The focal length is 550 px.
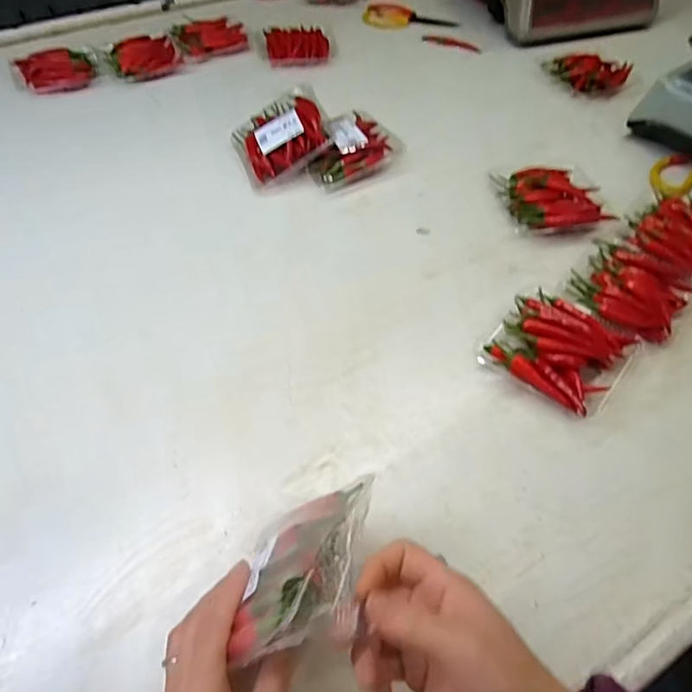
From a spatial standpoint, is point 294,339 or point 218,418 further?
point 294,339

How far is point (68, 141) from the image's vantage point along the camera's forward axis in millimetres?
805

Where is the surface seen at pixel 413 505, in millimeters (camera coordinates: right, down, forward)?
(56, 132, 455)

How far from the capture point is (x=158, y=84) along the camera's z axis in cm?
88.3

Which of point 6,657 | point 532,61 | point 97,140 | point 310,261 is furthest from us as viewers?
point 532,61

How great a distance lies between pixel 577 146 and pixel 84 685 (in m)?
0.850

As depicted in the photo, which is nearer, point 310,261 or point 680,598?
point 680,598

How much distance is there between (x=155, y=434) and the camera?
483 millimetres

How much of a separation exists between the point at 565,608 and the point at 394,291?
1.122 feet

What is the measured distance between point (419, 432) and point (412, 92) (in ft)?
2.047

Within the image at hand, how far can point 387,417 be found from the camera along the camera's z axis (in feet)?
1.643

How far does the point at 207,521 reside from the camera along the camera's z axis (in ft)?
1.450

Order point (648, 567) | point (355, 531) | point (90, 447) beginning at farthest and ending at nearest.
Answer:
point (90, 447) > point (648, 567) > point (355, 531)

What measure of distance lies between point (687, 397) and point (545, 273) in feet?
0.625

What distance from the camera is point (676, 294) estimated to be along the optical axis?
1.956 ft

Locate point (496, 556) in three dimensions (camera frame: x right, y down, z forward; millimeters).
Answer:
(117, 164, 428)

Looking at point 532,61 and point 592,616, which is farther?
point 532,61

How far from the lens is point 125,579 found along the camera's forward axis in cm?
41.7

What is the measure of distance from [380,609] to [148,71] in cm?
89.1

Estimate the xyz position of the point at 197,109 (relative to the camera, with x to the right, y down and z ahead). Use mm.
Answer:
(-233, -372, 866)

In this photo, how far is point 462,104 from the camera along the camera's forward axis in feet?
2.848

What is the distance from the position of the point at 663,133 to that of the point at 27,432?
2.798ft

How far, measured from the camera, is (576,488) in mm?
462
